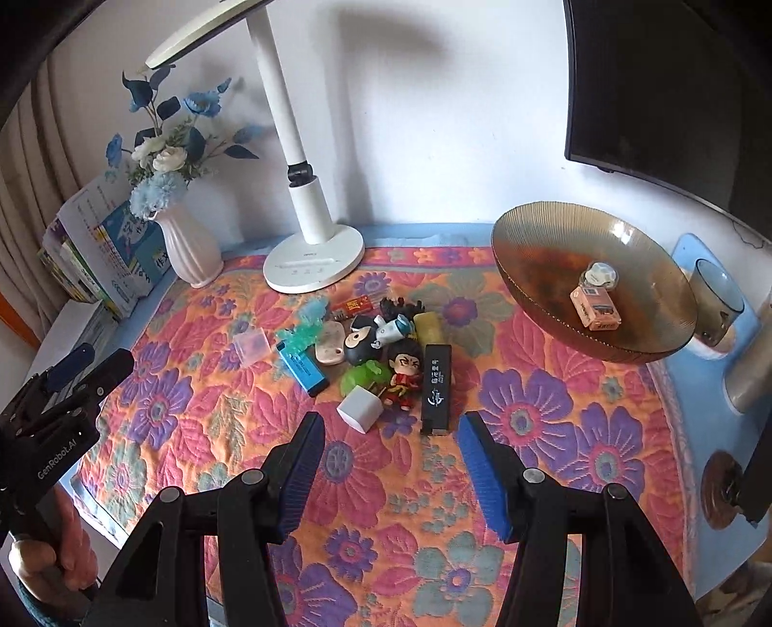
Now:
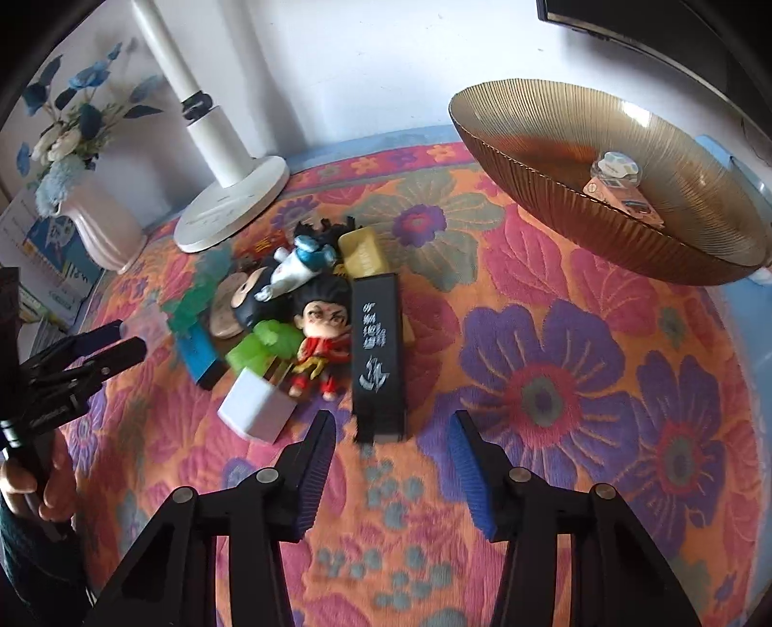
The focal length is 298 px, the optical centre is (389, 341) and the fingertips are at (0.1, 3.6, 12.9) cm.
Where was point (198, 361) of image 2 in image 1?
[308, 377]
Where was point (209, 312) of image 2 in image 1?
[315, 345]
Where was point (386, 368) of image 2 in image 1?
[441, 396]
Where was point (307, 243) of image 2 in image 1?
[403, 319]
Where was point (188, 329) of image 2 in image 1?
[299, 353]
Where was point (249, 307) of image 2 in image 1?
[359, 349]
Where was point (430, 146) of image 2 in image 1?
[470, 248]
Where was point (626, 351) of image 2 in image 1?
[575, 401]
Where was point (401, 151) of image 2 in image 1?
[450, 249]
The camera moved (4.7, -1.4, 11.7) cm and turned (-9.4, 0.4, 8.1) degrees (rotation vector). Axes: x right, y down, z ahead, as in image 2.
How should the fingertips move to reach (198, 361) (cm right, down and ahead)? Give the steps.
In image 1: (308, 377)
Lens distortion: too large to triangulate
Depth by eye ≈ 16.6 cm
Right of the camera ≈ -12.5 cm
Down from the camera ≈ 1.3 cm
From the fingertips = (right, down, depth) − fingertips = (-12.5, 1.3, 16.6) − (0.1, 3.6, 12.9) = (-12.6, -2.3, 3.7) cm
Between the fingers? no
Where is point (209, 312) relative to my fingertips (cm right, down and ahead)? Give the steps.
In image 1: (315, 345)
Lens distortion: too large to triangulate
Depth by eye ≈ 19.3 cm
Right of the camera ≈ -13.5 cm
Down from the camera ≈ -2.2 cm
From the fingertips = (right, down, depth) − fingertips = (-13.5, -2.2, 19.3) − (0.1, 3.6, 12.9) = (-13.6, -5.8, 6.4) cm
Between the fingers? no
